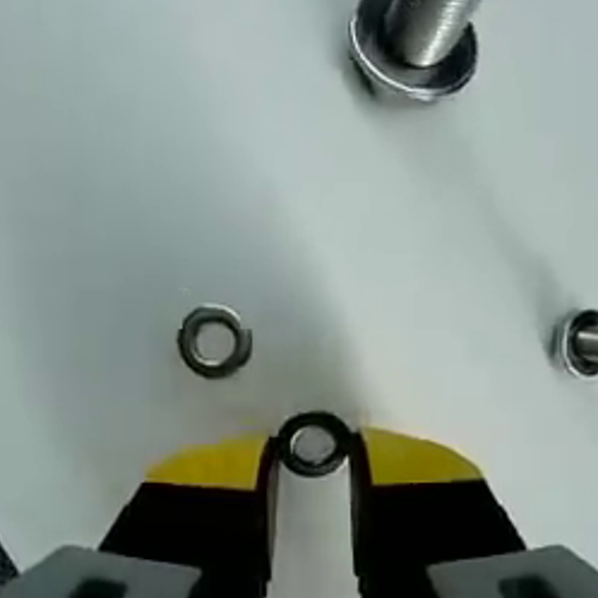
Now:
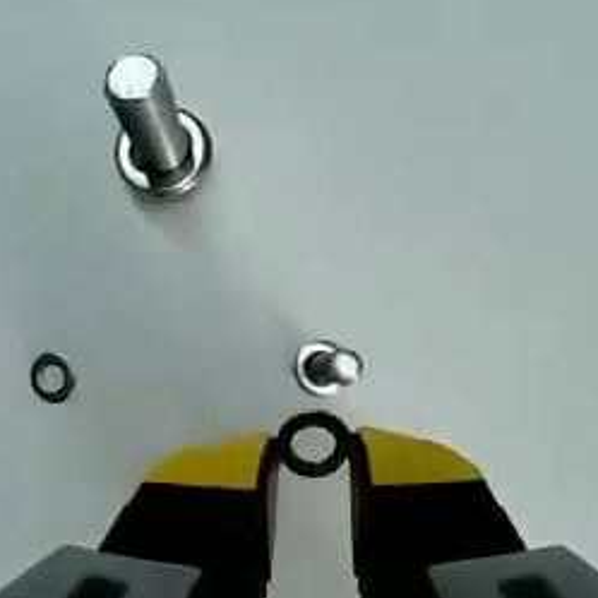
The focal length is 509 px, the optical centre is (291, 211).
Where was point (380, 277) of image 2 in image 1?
out of view
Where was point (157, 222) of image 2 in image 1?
[381, 142]
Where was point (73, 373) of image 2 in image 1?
[242, 348]
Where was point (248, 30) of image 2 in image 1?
out of view
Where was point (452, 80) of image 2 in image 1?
out of view
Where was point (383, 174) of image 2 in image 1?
out of view
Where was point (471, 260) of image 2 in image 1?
out of view
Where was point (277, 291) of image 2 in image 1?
[530, 254]
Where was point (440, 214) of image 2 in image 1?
out of view
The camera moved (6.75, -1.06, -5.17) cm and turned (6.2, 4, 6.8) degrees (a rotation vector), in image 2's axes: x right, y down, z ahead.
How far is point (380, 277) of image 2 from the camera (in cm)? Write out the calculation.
In image 1: out of view, so can't triangulate
Estimated depth ≈ 19.6 cm
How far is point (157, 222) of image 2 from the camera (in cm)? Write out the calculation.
In image 1: (381, 142)
Lens distortion: small
With the camera's turn undone = (381, 142) rotated by (-6.2, -4, -6.8) degrees = (339, 190)
Disparity in x = 339 - 157 = 182 px
Pixels from centre = 339 - 291 = 48 px
Depth = (focal length × move right - pixels from centre × move ahead) / disparity = (509 × 6.75 - 48 × (-5.17)) / 182 = (3435.75 - (-248.16)) / 182 = 3683.91 / 182 = 20.2 cm
